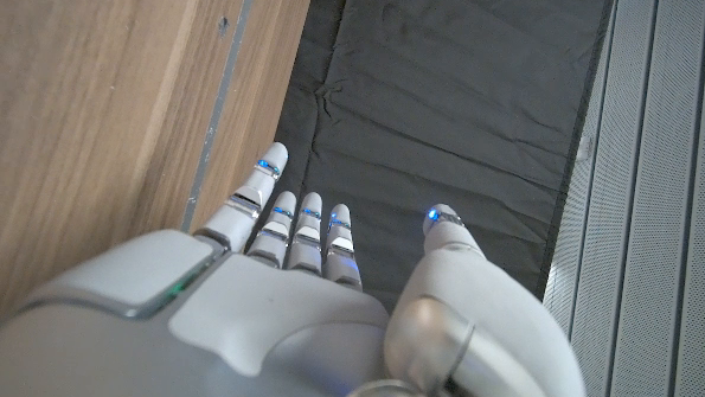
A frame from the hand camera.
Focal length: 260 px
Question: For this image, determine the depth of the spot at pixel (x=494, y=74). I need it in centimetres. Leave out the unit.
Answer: 74.8

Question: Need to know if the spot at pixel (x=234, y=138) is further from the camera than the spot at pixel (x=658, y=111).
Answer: no

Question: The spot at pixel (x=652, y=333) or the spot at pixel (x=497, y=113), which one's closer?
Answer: spot at pixel (x=497, y=113)

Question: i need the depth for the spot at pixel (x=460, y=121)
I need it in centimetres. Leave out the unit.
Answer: 72.8

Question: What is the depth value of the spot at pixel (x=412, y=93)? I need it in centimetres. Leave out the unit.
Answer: 69.8

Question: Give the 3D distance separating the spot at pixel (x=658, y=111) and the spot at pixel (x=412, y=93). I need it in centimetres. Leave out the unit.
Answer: 129.5

